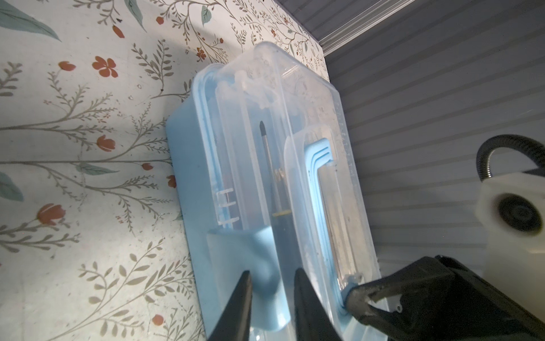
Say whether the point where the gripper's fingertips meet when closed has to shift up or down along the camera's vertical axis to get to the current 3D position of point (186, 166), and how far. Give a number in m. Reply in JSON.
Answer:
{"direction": "up", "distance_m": 0.055}

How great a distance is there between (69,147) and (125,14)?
0.415 feet

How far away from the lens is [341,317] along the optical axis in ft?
0.416

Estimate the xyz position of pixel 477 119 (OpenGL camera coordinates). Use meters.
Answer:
(0.528, 0.124, -0.491)

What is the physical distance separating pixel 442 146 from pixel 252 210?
25.52 inches

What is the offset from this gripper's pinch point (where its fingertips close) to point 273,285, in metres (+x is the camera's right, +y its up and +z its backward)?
(0.001, -0.003, -0.003)

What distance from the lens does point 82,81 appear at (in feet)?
0.467

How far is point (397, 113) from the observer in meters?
0.594

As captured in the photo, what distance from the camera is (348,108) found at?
26.79 inches

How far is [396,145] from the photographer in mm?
605

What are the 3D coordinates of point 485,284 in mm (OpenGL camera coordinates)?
(147, -74, -132)

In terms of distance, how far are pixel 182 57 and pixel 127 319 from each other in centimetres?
23.1

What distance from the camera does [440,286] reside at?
0.137 meters

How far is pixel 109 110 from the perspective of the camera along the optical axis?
0.152 meters

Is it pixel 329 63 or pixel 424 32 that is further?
pixel 329 63

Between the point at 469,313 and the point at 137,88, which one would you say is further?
the point at 137,88

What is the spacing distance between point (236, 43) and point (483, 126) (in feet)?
2.060

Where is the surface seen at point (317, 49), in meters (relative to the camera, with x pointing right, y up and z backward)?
(0.138, 0.352, -0.594)

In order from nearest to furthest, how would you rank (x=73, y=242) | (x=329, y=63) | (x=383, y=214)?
(x=73, y=242) → (x=383, y=214) → (x=329, y=63)

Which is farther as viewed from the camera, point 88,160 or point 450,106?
point 450,106

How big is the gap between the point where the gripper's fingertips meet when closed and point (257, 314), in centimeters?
1.9

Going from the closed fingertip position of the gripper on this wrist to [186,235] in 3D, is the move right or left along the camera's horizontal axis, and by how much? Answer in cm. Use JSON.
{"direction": "left", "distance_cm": 8.1}

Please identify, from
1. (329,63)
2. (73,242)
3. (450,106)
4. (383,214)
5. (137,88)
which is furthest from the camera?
(329,63)

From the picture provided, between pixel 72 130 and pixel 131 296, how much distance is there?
119 mm

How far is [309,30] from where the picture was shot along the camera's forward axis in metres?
0.616

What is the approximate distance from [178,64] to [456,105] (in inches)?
26.39

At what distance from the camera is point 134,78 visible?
0.171 meters
